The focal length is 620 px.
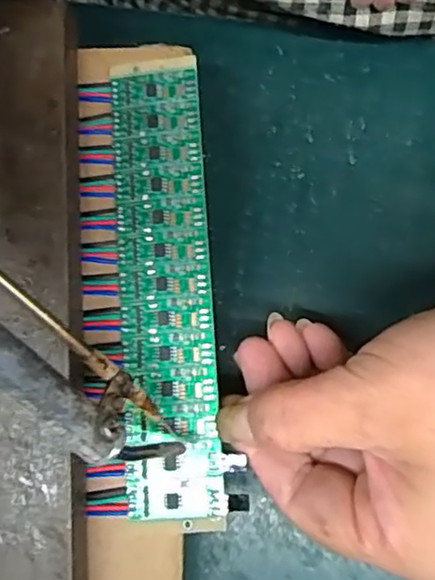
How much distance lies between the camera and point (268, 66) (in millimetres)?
266

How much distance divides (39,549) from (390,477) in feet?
0.355

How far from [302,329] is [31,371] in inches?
3.81

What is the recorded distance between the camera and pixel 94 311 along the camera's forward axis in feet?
0.723

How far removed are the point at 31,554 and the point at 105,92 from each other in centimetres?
15.9

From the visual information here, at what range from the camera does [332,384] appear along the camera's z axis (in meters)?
0.176

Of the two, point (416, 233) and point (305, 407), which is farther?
point (416, 233)

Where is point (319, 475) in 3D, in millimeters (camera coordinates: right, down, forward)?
(32, 58, 196)

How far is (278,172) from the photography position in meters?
0.260

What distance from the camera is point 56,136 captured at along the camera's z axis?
21.3 cm

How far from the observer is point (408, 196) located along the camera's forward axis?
0.252 meters

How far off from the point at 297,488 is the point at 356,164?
13.4 cm

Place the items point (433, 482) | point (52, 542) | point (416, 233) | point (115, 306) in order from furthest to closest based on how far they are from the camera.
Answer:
point (416, 233) → point (115, 306) → point (52, 542) → point (433, 482)

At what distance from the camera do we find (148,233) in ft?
0.728

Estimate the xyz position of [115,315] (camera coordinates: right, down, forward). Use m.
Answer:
(-0.036, 0.009, 0.220)

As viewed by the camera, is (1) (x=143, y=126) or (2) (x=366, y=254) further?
(2) (x=366, y=254)

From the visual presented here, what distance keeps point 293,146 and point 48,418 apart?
6.04 inches

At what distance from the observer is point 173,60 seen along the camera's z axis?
0.748ft

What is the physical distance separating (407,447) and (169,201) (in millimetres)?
115

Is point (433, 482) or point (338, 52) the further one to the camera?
point (338, 52)

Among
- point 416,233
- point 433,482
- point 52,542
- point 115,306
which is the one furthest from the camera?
point 416,233

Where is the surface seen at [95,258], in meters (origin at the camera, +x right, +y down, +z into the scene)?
(-0.043, -0.011, 0.223)

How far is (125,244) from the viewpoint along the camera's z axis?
0.731 feet
